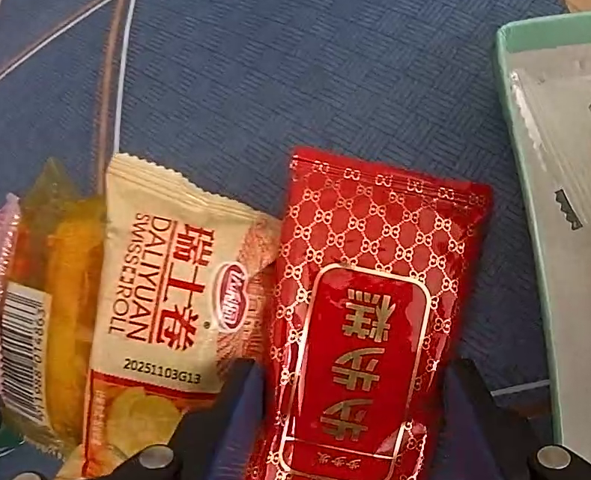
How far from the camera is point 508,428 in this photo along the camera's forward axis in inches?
3.13

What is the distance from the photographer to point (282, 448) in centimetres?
11.6

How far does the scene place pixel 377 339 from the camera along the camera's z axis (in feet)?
0.385

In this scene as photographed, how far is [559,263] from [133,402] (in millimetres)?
120

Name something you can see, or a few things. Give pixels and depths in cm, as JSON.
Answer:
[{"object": "red snack packet", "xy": [367, 341], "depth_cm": 11.7}, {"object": "orange packet", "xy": [64, 289], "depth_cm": 13.1}, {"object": "cream Swiss-roll packet", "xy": [165, 313], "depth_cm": 11.9}, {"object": "mint-rimmed tray", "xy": [520, 140], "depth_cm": 9.8}]

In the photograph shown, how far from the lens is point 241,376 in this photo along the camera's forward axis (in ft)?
0.363

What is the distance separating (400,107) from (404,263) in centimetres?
5.5

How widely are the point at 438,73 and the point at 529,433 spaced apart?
0.373ft

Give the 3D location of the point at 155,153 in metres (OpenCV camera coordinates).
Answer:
(-0.058, -0.035, 0.182)

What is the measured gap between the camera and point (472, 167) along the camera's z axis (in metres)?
0.131

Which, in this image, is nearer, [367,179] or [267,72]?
[367,179]

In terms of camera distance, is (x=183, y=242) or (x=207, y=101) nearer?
(x=183, y=242)

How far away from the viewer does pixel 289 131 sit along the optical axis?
0.158 metres

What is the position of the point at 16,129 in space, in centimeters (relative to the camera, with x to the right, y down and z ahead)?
(-17.1, -6.7, 23.7)

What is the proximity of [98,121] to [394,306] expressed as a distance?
0.164m

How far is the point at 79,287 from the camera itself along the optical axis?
13.1 centimetres

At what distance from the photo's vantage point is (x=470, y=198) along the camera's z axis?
12.6cm

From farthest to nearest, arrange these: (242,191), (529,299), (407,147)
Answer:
(242,191)
(407,147)
(529,299)
